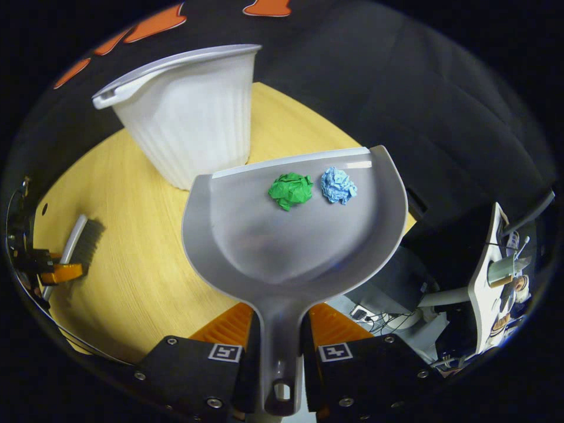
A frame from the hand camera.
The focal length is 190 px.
* **the wooden counter near 144,259 to the dustpan near 249,234 straight line:** 195 mm.
* **the spot at pixel 151,197 to the spot at pixel 251,210 straight line:** 221 mm.
* **the spot at pixel 285,134 to the spot at pixel 378,312 straight line:** 966 mm.
* **the spot at pixel 150,310 to the spot at pixel 167,263 straight line:** 93 mm.
